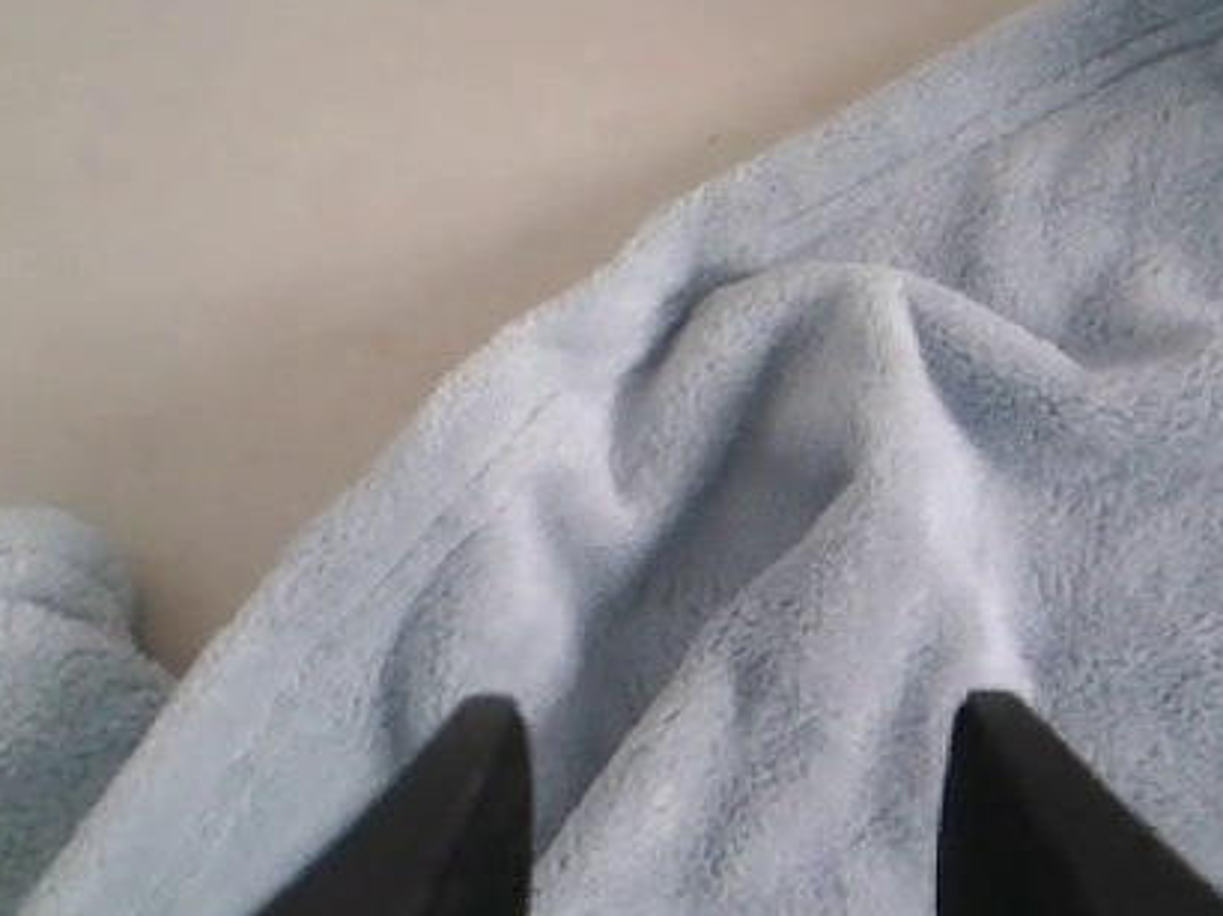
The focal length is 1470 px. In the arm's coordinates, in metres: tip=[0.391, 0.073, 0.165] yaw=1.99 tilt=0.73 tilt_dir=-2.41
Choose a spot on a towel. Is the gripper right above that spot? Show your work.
Towel: at (1206, 371)
Where the gripper would land: (953, 867)
Gap right in the image ≈ 0.053 m
Gap up in the image ≈ 0.094 m
Image right, in the arm's axes = (cos(yaw), sin(yaw)) = (cos(1.99), sin(1.99)) = (-0.407, 0.913)
Image up, in the arm's axes = (-sin(yaw), cos(yaw)) = (-0.913, -0.407)
Move = gap right · image right + gap up · image up = 0.053 · (-0.407, 0.913) + 0.094 · (-0.913, -0.407) = (-0.107, 0.010) m
Target = tip + move = (0.391, 0.073) + (-0.107, 0.010) = (0.284, 0.083) m
Length of the move = √((-0.107)² + 0.010²) = 0.107 m
Lined up (within 0.02 m)? 0.107 ≥ 0.02, so no
